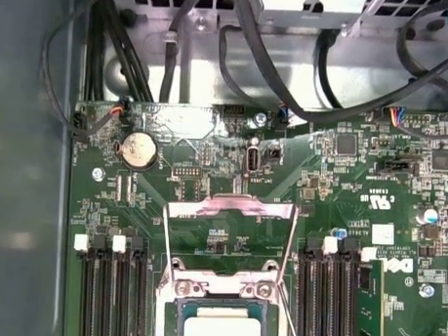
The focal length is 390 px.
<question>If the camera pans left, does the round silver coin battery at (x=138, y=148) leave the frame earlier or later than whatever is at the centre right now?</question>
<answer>Later.</answer>
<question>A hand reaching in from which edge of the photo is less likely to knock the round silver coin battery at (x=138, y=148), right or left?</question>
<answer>Right.</answer>
